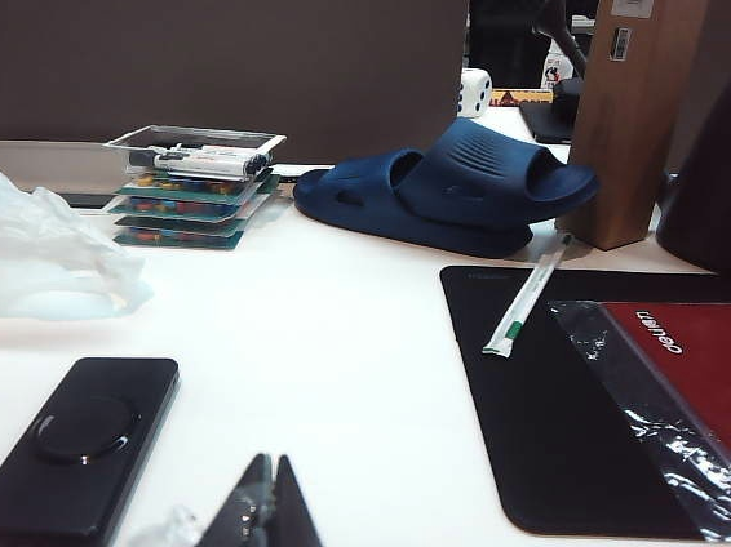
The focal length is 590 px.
Input: How far must the fingertips go to be at the power bank at [76, 447]?
Output: 26.4 centimetres.
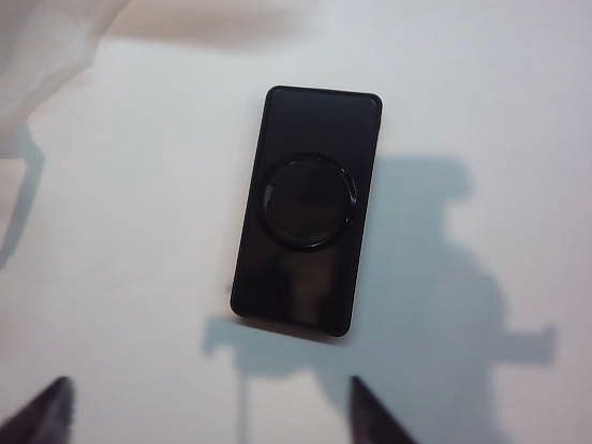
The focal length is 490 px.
Input: How far must the fingertips go to be at the power bank at [308, 210]?
Output: 18.9 centimetres.
